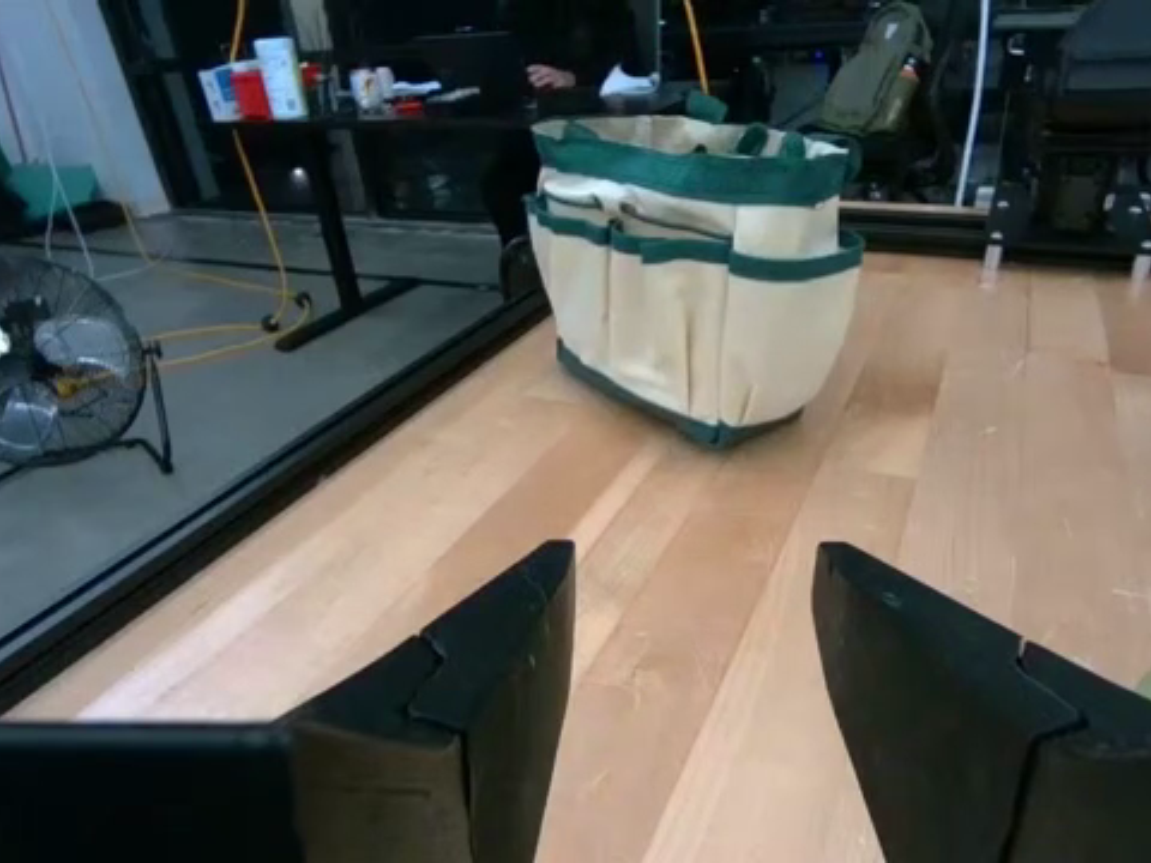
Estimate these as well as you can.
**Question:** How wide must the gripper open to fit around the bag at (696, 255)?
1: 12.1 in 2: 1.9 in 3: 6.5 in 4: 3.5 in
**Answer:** 3: 6.5 in

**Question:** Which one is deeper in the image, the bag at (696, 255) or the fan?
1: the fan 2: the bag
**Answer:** 1: the fan

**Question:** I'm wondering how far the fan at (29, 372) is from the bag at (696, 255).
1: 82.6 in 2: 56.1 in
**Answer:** 1: 82.6 in

